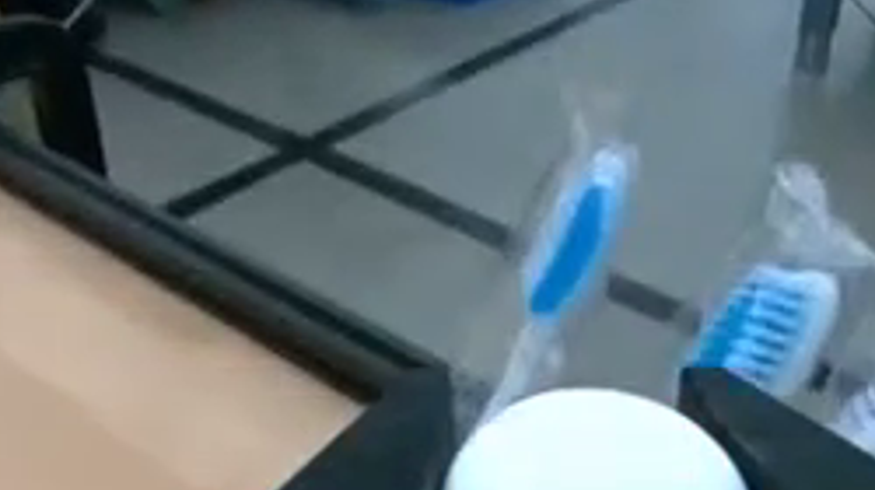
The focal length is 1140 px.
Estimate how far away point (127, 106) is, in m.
2.465
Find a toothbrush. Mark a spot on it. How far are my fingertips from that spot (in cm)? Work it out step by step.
Where the fingertips would meet: at (563, 410), depth ≈ 10.9 cm
Toothbrush: at (771, 323), depth ≈ 16.9 cm
Ahead = object depth − fingertip depth = 16.9 − 10.9 = 6.0 cm
Right of the fingertips ≈ 3.7 cm
Down from the fingertips ≈ -0.3 cm
Distance = √(ahead² + right² + down²) = √(6.0² + 3.7² + (-0.3)²) = 7.1 cm
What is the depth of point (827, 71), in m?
2.608
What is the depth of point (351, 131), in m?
2.361
